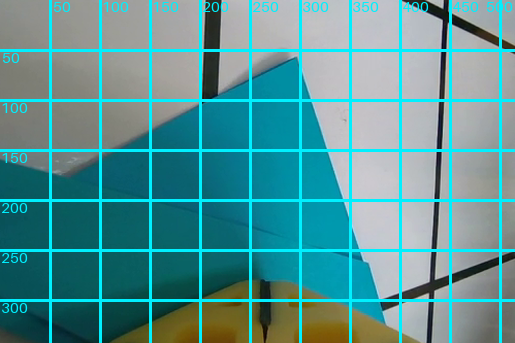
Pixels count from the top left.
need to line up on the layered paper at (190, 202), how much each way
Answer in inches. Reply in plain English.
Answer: Translate 1in left and 1in up.
